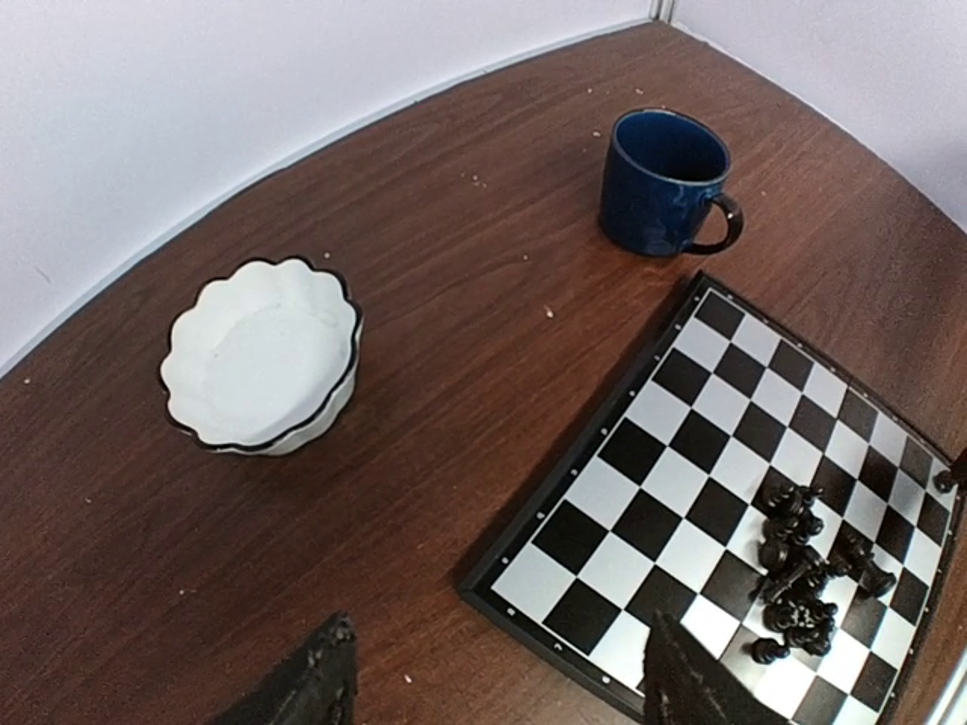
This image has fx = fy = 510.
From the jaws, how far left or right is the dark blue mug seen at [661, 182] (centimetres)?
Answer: My estimate is 10.4 centimetres right.
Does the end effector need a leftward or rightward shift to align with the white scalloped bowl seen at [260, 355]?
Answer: It's left for the white scalloped bowl seen at [260, 355].
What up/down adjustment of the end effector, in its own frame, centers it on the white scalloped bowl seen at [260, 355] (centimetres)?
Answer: The gripper's vertical error to the white scalloped bowl seen at [260, 355], expressed in its own frame, is 3.3 centimetres down.
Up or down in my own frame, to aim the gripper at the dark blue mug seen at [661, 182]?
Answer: In the gripper frame, the vertical direction toward the dark blue mug seen at [661, 182] is up.
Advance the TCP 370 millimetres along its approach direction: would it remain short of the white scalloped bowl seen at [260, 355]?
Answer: no
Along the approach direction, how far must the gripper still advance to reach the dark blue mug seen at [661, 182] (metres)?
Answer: 0.270 metres from the fingertips.
